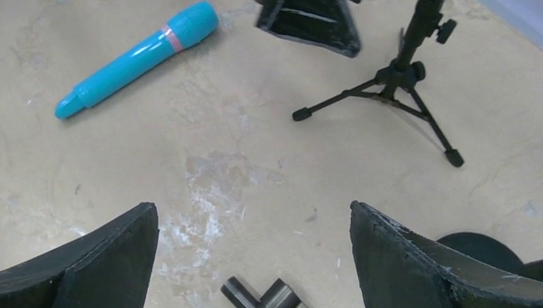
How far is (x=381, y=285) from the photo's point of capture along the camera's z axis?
11.4 centimetres

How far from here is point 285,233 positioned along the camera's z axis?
43.4cm

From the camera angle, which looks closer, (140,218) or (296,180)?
(140,218)

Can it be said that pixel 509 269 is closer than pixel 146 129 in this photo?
Yes

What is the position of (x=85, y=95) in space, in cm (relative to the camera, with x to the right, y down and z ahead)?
(-22.5, -7.0, 47.5)

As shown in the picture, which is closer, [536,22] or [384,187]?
[384,187]

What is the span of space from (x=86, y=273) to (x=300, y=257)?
14.02 inches

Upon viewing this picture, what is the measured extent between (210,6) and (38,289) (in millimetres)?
486

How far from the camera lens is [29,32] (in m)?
0.546

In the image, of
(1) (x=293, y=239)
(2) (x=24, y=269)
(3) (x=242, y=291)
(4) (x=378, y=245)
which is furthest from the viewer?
(1) (x=293, y=239)

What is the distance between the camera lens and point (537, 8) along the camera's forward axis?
1.710 ft

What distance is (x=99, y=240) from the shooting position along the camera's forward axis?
10.0 cm

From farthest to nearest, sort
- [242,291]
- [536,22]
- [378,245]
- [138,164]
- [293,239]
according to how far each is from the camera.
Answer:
[536,22] > [138,164] > [293,239] > [242,291] > [378,245]

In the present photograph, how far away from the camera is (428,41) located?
52.1cm

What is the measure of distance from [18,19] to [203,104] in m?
0.315

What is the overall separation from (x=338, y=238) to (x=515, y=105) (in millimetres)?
270

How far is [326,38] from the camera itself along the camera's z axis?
30.7 centimetres

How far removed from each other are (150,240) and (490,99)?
0.475 metres

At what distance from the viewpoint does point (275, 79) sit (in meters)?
0.507

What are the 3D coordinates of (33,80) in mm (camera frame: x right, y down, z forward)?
(-316, -97, 517)

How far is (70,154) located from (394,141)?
0.386 meters

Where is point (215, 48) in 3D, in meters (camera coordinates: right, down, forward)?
(-0.074, -0.140, 0.527)

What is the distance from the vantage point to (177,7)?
1.817ft
